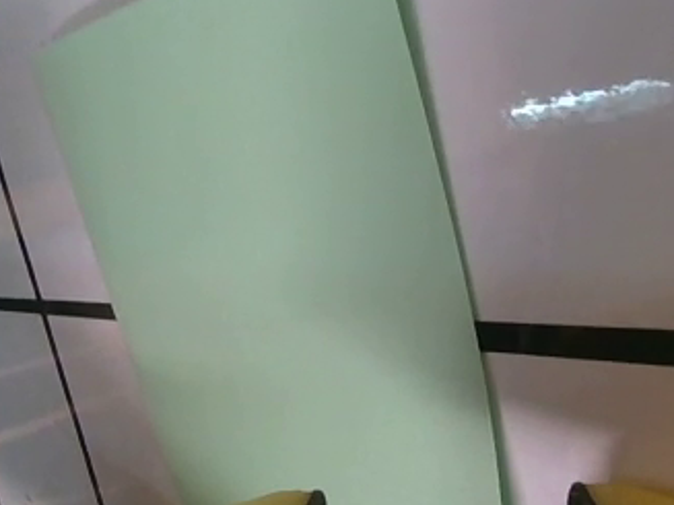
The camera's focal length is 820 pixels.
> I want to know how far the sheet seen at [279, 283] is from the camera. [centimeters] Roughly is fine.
Estimated at 13 centimeters.
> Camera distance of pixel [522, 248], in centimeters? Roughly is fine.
About 9 centimeters from the camera.
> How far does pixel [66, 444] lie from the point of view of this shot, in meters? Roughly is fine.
Around 0.23 meters.
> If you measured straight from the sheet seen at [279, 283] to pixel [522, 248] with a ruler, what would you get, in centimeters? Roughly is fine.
It's about 5 centimeters.
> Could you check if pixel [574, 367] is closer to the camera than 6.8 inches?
Yes
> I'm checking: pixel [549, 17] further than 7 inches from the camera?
No
